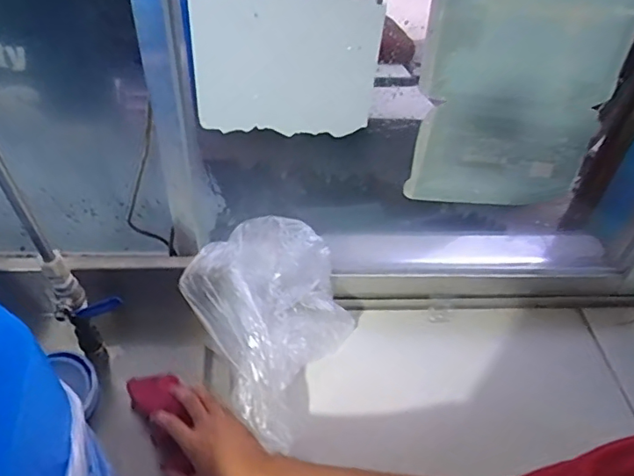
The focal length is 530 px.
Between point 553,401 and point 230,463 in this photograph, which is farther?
point 553,401

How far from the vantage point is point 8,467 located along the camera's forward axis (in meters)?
0.326

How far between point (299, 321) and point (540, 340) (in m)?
0.445

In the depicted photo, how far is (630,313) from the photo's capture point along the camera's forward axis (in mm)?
917

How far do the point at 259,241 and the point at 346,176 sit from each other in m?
0.157

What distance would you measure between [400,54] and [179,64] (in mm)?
250

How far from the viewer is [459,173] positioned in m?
0.727

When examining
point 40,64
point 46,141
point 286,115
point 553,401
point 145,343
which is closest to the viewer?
point 286,115

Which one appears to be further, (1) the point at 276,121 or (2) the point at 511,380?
(2) the point at 511,380

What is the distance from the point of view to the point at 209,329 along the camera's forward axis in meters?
0.660

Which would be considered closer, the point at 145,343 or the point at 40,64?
the point at 145,343

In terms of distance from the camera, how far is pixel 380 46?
0.596 metres

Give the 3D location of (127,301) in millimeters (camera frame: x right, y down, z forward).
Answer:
(-281, 94, 780)

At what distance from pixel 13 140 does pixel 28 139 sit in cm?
3.7

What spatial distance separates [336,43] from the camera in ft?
1.907

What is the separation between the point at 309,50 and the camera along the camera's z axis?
23.07 inches

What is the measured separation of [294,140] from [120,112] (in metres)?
0.898

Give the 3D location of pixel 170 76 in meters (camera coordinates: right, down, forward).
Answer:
(-0.164, -0.180, 0.589)

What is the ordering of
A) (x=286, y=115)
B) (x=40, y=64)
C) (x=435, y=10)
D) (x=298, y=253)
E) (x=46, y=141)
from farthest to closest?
(x=46, y=141) > (x=40, y=64) > (x=298, y=253) > (x=286, y=115) > (x=435, y=10)

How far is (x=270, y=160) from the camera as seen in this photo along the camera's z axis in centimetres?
72.7

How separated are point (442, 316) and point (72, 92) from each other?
106.6cm

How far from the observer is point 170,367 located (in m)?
0.814

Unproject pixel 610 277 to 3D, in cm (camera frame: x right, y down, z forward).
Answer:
(48.3, 6.4, 86.5)
